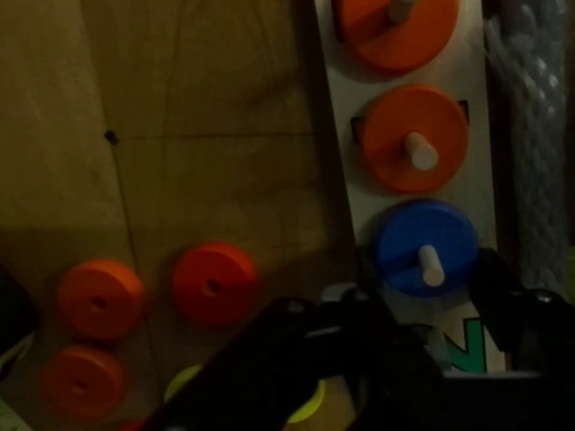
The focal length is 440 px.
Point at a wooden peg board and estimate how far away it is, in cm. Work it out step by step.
Position in the image: (453, 72)
Edge pixels: (336, 128), (488, 118)
Span in pixels = √((488 - 336)² + (128 - 118)²) = 152 px
Physical span ≈ 5.1 cm
Distance from the camera = focal length × physical span / span in pixels = 440 × 5.1 / 152 = 14.8 cm
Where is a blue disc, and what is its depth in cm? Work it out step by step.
Position in the image: (426, 222)
Edge pixels: (408, 294), (444, 203)
Span in pixels = √((444 - 408)² + (294 - 203)²) = 98 px
Physical span ≈ 3.6 cm
Distance from the camera = focal length × physical span / span in pixels = 440 × 3.6 / 98 = 16.2 cm
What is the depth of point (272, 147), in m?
0.174
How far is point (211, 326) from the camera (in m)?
0.204
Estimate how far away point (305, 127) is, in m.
0.171
